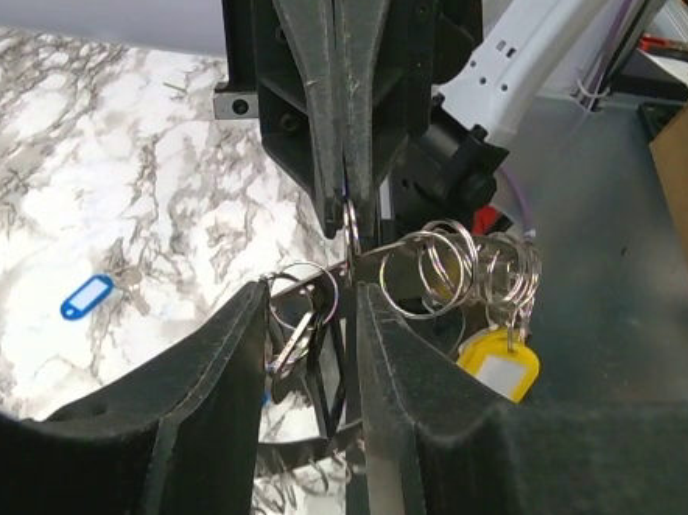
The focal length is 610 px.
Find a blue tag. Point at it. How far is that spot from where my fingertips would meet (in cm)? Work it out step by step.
Where the fingertips would meet: pixel (311, 296), depth: about 14.9 cm
Blue tag: pixel (89, 296), depth: about 50.6 cm
Ahead = object depth - fingertip depth = 50.6 - 14.9 = 35.7 cm
Right of the fingertips: about -20.0 cm
Down from the fingertips: about 4.6 cm
Distance = sqrt(ahead^2 + right^2 + down^2) = sqrt(35.7^2 + (-20.0)^2 + 4.6^2) = 41.2 cm
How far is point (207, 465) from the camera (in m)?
0.08
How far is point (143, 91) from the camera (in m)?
0.69
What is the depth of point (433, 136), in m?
0.50
